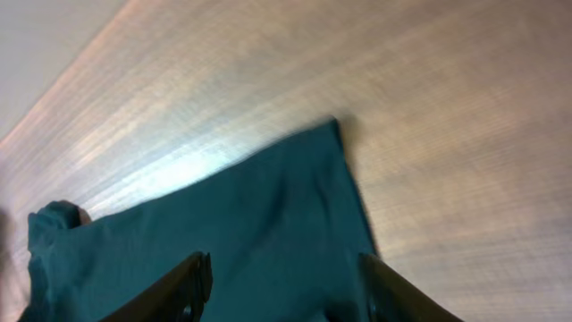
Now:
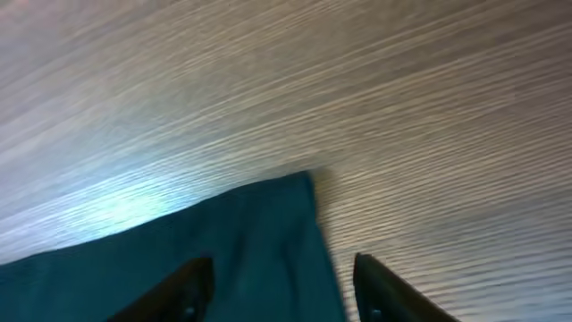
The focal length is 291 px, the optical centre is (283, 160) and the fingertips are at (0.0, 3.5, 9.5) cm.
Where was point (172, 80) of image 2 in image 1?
[227, 60]
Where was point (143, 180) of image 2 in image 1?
[212, 142]
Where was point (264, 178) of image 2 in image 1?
[301, 129]
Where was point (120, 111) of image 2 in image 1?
[191, 91]
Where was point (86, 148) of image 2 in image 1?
[170, 123]
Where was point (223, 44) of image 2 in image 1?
[265, 24]
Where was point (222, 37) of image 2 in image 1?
[263, 18]
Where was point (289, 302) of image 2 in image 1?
[324, 226]
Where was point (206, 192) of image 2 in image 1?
[259, 145]
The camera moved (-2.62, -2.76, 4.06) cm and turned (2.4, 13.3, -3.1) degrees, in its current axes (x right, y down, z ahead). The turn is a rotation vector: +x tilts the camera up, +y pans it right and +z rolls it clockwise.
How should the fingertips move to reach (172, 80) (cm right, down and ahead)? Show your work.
In image 1: (227, 60)
Lens distortion: small
Corrected for the turn = (227, 60) rotated by (-2.4, -13.3, 3.1) degrees = (159, 62)
Disparity in y = 62 - 80 = -18 px
Pixels from centre = 62 - 160 = -98 px
Depth = (focal length × move down - pixels from centre × move ahead) / disparity = (291 × (-2.76) - (-98) × 4.06) / (-18) = (-803.16 - (-397.88)) / (-18) = -405.28 / (-18) = 22.5 cm
Right of the camera = (x - centre x) × depth / focal length = (172 - 283) × 22.5 / 291 = -8.6 cm
Down from the camera = (y - centre y) × depth / focal length = (80 - 160) × 22.5 / 291 = -6.2 cm
From the fingertips = (right, down, depth) - fingertips = (-8.6, -6.2, 22.5) - (0.0, 3.5, 9.5) = (-8.6, -9.7, 13.0) cm
Between the fingers? no
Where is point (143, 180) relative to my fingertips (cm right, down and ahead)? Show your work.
In image 1: (212, 142)
Lens distortion: small
Corrected for the turn = (212, 142) rotated by (-2.4, -13.3, 3.1) degrees = (136, 147)
Disparity in y = 147 - 180 = -33 px
Pixels from centre = 147 - 160 = -13 px
Depth = (focal length × move down - pixels from centre × move ahead) / disparity = (291 × (-2.76) - (-13) × 4.06) / (-33) = (-803.16 - (-52.78)) / (-33) = -750.38 / (-33) = 22.7 cm
Right of the camera = (x - centre x) × depth / focal length = (143 - 283) × 22.7 / 291 = -10.9 cm
Down from the camera = (y - centre y) × depth / focal length = (180 - 160) × 22.7 / 291 = 1.6 cm
From the fingertips = (right, down, depth) - fingertips = (-10.9, 1.6, 22.7) - (0.0, 3.5, 9.5) = (-10.9, -1.9, 13.2) cm
Between the fingers? no
